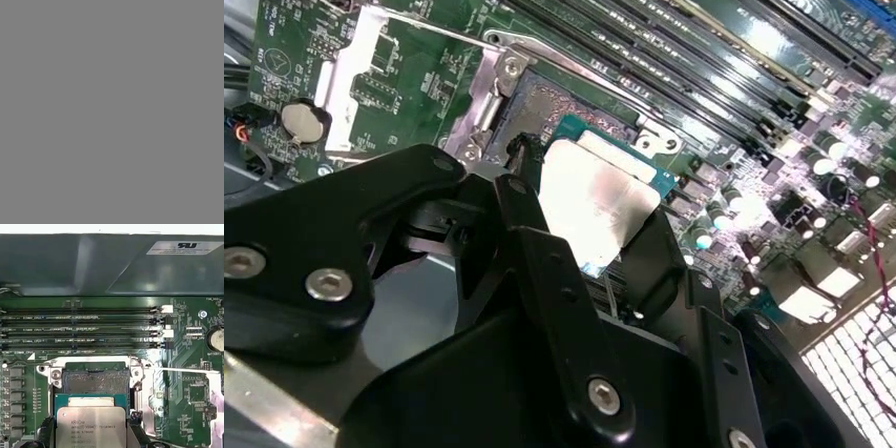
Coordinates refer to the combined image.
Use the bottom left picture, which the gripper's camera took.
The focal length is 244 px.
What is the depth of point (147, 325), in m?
0.214
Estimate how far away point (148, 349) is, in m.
0.218
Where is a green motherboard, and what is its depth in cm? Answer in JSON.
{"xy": [188, 393], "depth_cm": 21.9}
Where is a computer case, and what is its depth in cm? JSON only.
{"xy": [65, 261], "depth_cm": 13.1}
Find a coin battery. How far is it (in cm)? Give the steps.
Position in the image: (218, 339)
Edges: (219, 326), (219, 352)
Size in the image = 352 − 326 = 26 px
True size ≈ 2.3 cm
Distance = focal length × true size / size in the image = 244 × 2.3 / 26 = 21.6 cm
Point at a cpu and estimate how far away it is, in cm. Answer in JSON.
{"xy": [91, 437], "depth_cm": 14.9}
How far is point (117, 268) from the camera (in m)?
0.141
